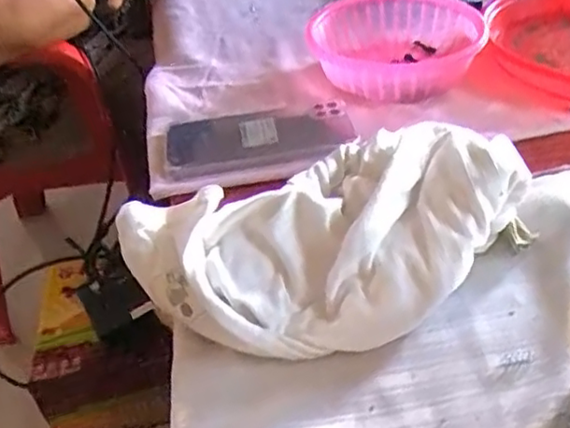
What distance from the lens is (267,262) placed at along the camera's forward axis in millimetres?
414

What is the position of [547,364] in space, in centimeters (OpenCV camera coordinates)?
(14.8, 8.5, 34.9)

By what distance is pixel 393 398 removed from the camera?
35.2 centimetres

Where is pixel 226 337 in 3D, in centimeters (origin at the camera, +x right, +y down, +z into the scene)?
(-3.5, 7.4, 38.6)

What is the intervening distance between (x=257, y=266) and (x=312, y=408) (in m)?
0.101

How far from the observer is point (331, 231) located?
0.401 meters

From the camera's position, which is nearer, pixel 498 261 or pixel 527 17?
pixel 498 261

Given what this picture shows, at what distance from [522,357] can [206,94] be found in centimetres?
45.0

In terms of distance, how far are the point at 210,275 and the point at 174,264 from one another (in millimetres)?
27

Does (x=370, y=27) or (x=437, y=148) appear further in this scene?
(x=370, y=27)

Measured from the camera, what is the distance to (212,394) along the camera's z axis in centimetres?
36.7

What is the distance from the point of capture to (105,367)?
0.772 meters

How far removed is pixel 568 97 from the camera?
0.571 metres

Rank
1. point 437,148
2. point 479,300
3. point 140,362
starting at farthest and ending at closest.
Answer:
point 140,362 → point 437,148 → point 479,300

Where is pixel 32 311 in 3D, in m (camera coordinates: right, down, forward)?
(-0.360, 0.140, 0.947)

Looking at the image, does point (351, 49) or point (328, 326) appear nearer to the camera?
point (328, 326)

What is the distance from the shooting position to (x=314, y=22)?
661 millimetres

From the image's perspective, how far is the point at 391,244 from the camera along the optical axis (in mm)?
388

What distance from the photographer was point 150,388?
78.5cm

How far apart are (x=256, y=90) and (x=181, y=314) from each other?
35.7 centimetres

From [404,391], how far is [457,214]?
11.3 cm

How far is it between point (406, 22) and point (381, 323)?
438 millimetres

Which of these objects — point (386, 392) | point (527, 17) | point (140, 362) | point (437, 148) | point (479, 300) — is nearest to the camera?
point (386, 392)
